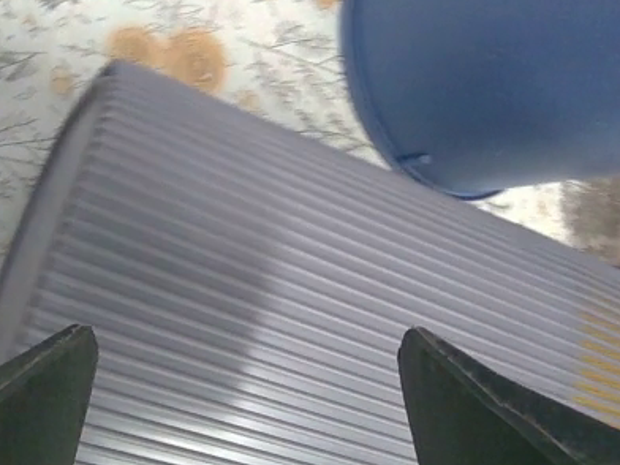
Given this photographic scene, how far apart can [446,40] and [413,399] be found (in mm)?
312

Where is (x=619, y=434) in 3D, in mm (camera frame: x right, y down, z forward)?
(41, 27, 84)

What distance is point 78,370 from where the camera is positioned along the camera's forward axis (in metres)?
0.130

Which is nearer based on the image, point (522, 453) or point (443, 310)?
point (522, 453)

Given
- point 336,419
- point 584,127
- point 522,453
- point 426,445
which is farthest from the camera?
point 584,127

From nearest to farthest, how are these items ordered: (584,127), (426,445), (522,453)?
(522,453)
(426,445)
(584,127)

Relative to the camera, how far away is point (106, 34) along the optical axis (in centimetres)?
36.6

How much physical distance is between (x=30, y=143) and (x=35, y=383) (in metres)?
0.274

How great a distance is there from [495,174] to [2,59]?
0.334m

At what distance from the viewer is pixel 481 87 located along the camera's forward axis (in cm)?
39.3

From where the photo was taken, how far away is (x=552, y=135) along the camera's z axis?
38.6 centimetres

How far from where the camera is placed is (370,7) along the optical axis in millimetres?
448

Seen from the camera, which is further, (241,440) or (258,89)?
(258,89)

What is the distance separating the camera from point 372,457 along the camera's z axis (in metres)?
0.208

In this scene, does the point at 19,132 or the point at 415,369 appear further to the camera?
the point at 19,132

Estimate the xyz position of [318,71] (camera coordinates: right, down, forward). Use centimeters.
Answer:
(0.5, -11.6, 45.2)

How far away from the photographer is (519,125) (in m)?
0.394

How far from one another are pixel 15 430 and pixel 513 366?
0.601 feet

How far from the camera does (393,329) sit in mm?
215

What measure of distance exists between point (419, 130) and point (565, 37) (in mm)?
128

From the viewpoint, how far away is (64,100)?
352 mm

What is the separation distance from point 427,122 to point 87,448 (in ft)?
1.110

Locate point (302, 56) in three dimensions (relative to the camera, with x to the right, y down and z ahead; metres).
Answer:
(-0.006, -0.125, 0.444)
